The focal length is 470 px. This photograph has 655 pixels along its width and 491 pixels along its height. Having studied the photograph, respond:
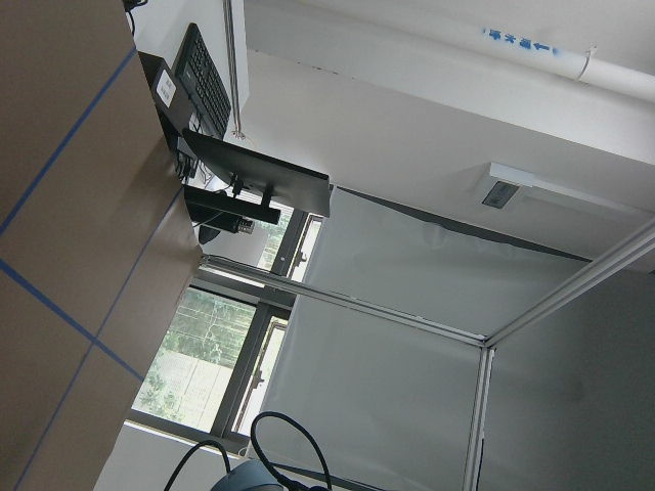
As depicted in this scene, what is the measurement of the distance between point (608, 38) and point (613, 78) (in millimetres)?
160

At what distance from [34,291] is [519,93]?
6.404ft

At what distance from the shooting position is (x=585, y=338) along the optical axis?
8.023 feet

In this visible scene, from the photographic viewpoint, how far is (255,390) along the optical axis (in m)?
2.316

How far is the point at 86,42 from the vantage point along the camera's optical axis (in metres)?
0.649

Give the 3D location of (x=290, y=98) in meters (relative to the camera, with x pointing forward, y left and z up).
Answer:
(2.233, 0.176, 0.700)

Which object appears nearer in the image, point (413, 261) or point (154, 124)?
point (154, 124)

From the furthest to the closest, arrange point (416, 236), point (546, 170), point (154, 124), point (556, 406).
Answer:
point (416, 236) → point (556, 406) → point (546, 170) → point (154, 124)

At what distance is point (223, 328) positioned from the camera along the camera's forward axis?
2.455m

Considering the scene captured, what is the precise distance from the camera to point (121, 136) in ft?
2.665

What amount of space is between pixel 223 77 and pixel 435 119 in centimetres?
98.1

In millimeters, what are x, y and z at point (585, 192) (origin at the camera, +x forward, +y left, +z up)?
(2190, -1192, 253)

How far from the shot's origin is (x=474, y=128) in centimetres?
204.9

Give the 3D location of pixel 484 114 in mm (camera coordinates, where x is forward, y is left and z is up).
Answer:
(1975, -653, 555)

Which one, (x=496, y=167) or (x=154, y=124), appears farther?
(x=496, y=167)

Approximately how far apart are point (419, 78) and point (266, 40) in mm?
683

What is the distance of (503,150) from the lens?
6.927 ft

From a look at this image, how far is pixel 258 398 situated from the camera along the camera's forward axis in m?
2.301

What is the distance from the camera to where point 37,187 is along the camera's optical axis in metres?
0.643

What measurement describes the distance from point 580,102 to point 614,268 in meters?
1.455

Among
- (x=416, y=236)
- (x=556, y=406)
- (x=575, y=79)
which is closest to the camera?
(x=575, y=79)

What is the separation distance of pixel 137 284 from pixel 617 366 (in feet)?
7.785
